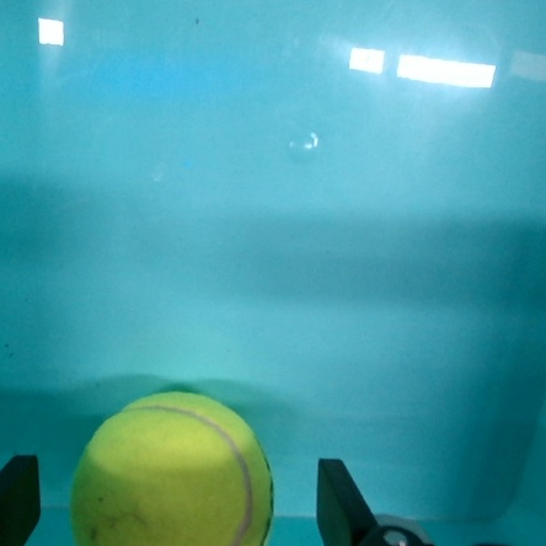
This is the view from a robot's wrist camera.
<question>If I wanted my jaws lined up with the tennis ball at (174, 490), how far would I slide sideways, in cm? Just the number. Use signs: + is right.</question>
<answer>-0.1</answer>
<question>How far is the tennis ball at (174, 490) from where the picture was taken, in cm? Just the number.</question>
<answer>13.8</answer>
